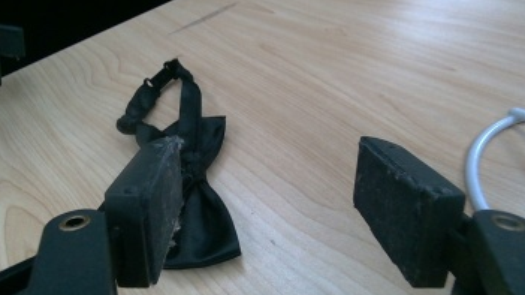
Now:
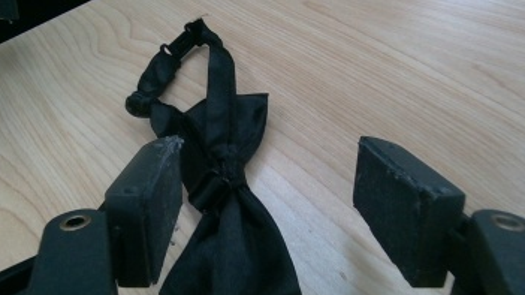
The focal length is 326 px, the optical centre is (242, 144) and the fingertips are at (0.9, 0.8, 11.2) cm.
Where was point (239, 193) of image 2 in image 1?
[200, 186]
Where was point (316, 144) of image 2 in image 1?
[260, 153]
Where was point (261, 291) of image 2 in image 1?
[212, 249]
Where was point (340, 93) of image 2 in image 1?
[281, 116]
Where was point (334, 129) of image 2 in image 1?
[275, 142]
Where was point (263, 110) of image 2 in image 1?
[221, 128]
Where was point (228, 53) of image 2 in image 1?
[196, 85]
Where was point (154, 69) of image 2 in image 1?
[139, 98]
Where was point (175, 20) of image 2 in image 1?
[156, 57]
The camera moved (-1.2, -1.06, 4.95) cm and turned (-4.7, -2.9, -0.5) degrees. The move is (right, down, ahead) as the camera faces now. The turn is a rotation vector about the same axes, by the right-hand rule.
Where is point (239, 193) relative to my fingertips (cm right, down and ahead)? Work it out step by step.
Match in image 1: (200, 186)
Lens distortion: small
Without the rotation = (200, 186) rotated by (4.7, 2.9, 0.5) degrees = (217, 159)
Disparity in y = 159 - 193 = -34 px
Pixels from centre = 159 - 144 = 15 px
Depth = (focal length * move down - pixels from centre * move ahead) / disparity = (326 * (-1.06) - 15 * 4.95) / (-34) = (-345.56 - 74.25) / (-34) = -419.81 / (-34) = 12.3 cm
Right of the camera = (x - centre x) * depth / focal length = (239 - 242) * 12.3 / 326 = -0.1 cm
Down from the camera = (y - centre y) * depth / focal length = (193 - 144) * 12.3 / 326 = 1.8 cm
From the fingertips = (right, down, depth) - fingertips = (-0.1, 1.8, 12.3) - (0.9, 0.8, 11.2) = (-1.0, 1.0, 1.1) cm
Would closing now pinch that exact spot? maybe
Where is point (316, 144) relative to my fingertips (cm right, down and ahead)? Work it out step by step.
Match in image 1: (260, 153)
Lens distortion: small
Without the rotation = (260, 153) rotated by (4.7, 2.9, 0.5) degrees = (277, 126)
Disparity in x = 277 - 316 = -39 px
Pixels from centre = 277 - 242 = 35 px
Depth = (focal length * move right - pixels from centre * move ahead) / disparity = (326 * (-1.2) - 35 * 4.95) / (-39) = (-391.2 - 173.25) / (-39) = -564.45 / (-39) = 14.5 cm
Right of the camera = (x - centre x) * depth / focal length = (316 - 242) * 14.5 / 326 = 3.3 cm
Down from the camera = (y - centre y) * depth / focal length = (144 - 144) * 14.5 / 326 = 0.0 cm
From the fingertips = (right, down, depth) - fingertips = (3.3, 0.0, 14.5) - (0.9, 0.8, 11.2) = (2.4, -0.8, 3.3) cm
Would closing now pinch that exact spot? no
